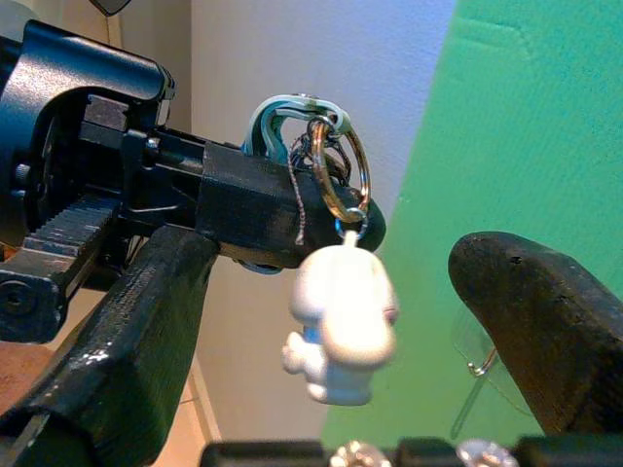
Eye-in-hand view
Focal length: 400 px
Depth check: which is nearer the camera, the point at (351,361) or the point at (465,216)?
The point at (351,361)

camera to the point at (453,214) distance pls
Roughly 21.0 cm

Depth difference? the point at (283,43) vs. the point at (19,258).
Roughly 30.5 cm

If I'm looking through this camera, how far away is the point at (69,270)?
Roughly 8.2 cm

Quick one: depth of the point at (154,289)?
Roughly 6.8 cm

Could you tell me how far apart the point at (69,270) and the point at (351,361) really are?
Roughly 6.4 cm

